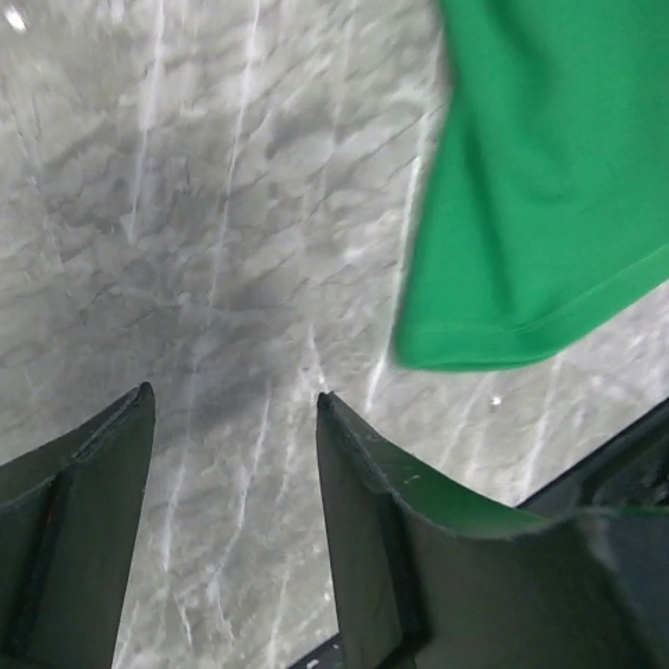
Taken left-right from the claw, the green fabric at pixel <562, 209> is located 14.0cm to the right.
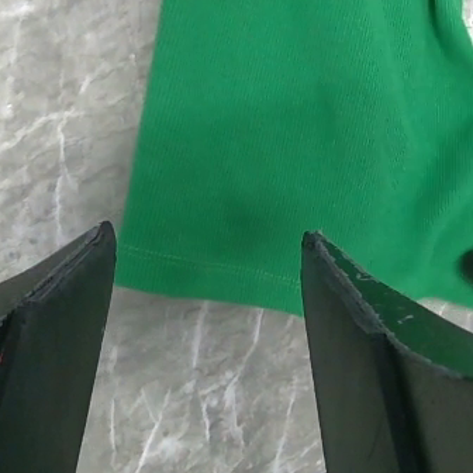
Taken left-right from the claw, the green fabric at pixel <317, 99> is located 4.3cm to the right.
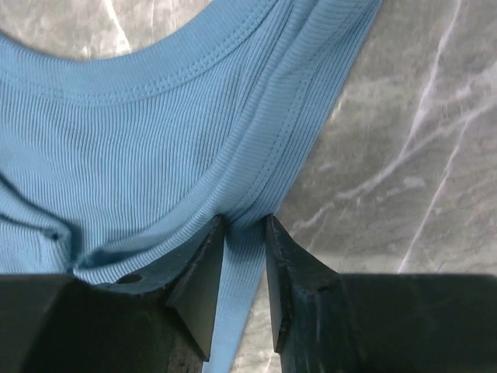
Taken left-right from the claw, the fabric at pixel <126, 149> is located 5.5cm to the left.
